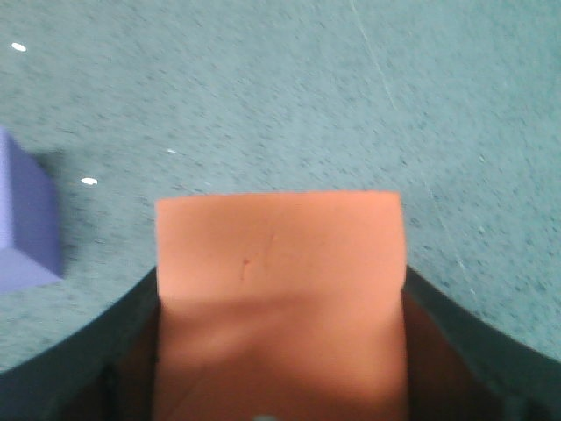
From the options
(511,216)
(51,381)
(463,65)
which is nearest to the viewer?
(51,381)

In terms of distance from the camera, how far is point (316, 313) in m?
0.094

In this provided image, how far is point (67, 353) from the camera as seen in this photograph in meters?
0.073

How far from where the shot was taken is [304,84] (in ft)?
0.990

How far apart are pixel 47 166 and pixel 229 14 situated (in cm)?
16.7

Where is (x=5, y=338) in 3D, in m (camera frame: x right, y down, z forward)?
(-0.138, 0.074, 0.217)

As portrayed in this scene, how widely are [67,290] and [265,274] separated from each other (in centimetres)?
17.7

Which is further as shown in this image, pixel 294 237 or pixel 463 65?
pixel 463 65

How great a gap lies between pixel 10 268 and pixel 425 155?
0.244 m

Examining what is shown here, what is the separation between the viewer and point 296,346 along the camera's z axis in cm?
9.2

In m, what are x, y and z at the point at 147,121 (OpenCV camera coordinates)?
(-0.086, -0.045, 0.277)

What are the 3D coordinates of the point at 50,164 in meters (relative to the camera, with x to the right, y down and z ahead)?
(-0.137, -0.016, 0.258)

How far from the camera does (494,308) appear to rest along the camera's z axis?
247 mm

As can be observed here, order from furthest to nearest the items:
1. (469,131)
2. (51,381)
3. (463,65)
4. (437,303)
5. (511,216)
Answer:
(463,65)
(469,131)
(511,216)
(437,303)
(51,381)

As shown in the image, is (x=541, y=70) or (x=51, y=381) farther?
(x=541, y=70)

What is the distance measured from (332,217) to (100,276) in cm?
17.9

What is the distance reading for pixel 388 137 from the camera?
29.0 centimetres

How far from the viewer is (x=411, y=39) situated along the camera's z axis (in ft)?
1.078

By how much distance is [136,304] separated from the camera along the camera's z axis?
0.091m

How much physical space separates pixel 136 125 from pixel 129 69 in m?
0.046

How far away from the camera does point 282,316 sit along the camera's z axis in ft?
0.305

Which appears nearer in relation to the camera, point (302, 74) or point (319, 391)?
point (319, 391)
